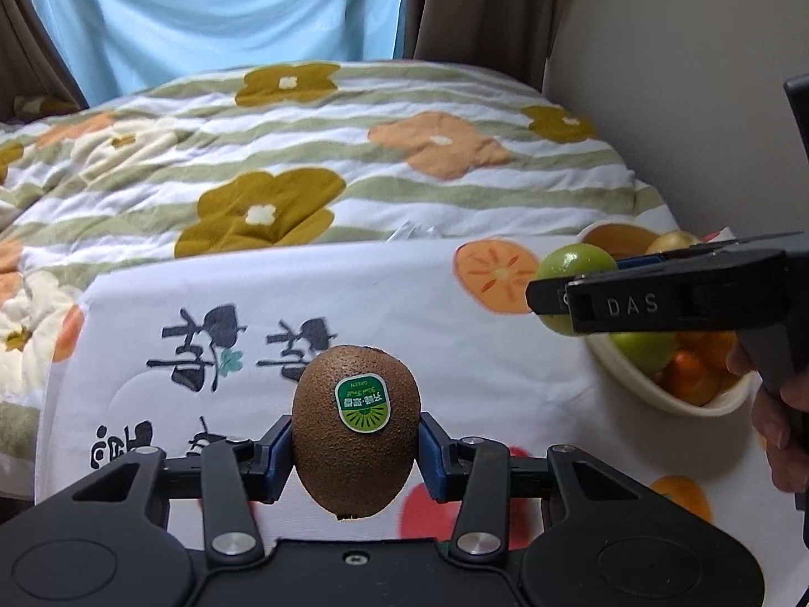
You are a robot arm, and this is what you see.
1. Suppose a depth-based mist overlay is applied to the picture. Which of the brown kiwi at (352, 457) or the green fruit at (578, 258) would be hidden more by the mist?
The green fruit.
2. A gripper sweeps horizontally across the image from the right edge to the left edge. Which does it pass first, the brown kiwi at (352, 457) or the green fruit at (578, 258)?
The green fruit.
3. Rebuilding this photo as paper cutout layers, should the green fruit at (578, 258) be placed in front of the brown kiwi at (352, 457)?
No.
4. In a swap of the green fruit at (578, 258) and the brown kiwi at (352, 457), is the green fruit at (578, 258)'s trip across the image toward the right or left?
Left.
